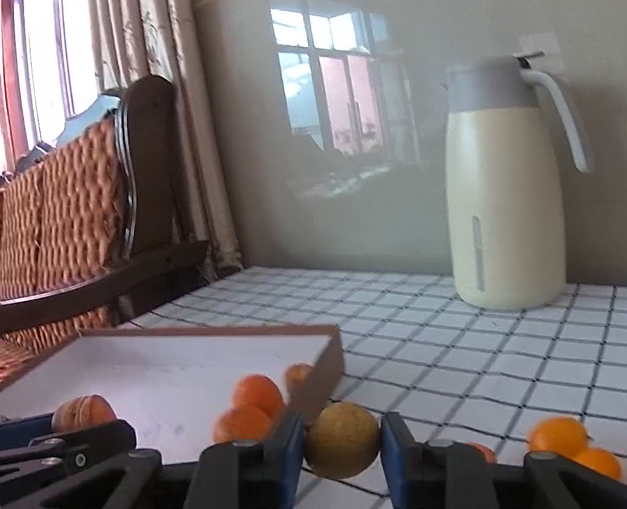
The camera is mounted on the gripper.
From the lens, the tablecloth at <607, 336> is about 37.1 centimetres away.
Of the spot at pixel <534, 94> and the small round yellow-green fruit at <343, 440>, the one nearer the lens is the small round yellow-green fruit at <343, 440>.
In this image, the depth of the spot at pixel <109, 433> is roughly 17.8 centimetres.
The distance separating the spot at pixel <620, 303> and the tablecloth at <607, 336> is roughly 8.9 centimetres.
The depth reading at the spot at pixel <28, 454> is 13.2 centimetres.
